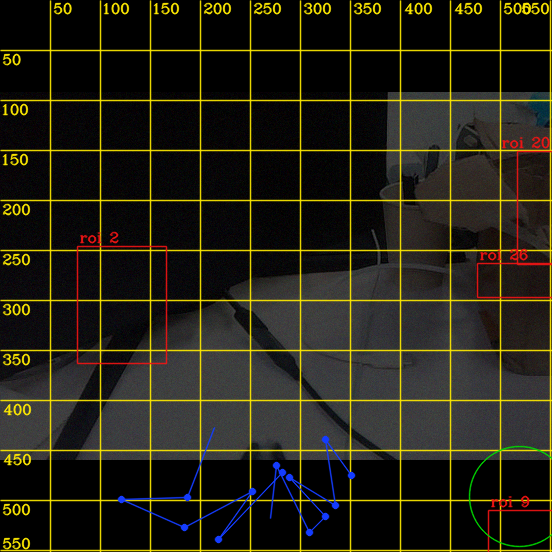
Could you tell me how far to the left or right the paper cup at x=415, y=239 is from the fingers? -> right 10.3 centimetres
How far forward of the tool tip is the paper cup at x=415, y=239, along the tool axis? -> 34.5 centimetres
